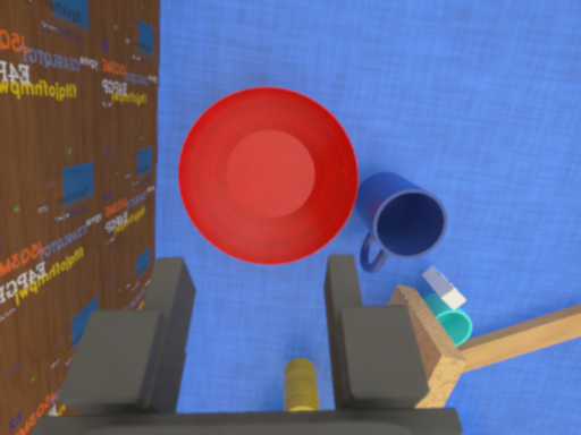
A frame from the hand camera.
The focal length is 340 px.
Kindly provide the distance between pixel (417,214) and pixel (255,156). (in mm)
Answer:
186 mm
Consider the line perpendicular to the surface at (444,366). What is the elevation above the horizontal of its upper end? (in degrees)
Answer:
89°
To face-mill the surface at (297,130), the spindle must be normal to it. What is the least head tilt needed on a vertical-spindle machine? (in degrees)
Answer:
39°
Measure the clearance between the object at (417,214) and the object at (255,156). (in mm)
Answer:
10 mm
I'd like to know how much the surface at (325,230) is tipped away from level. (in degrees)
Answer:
51°
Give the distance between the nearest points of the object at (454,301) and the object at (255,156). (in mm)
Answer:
133 mm
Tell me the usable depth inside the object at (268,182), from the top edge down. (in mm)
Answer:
41 mm
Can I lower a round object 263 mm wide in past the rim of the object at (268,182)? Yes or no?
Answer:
No
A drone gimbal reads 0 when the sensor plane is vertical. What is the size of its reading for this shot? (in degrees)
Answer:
73°
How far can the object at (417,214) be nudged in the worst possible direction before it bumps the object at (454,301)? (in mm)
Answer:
72 mm
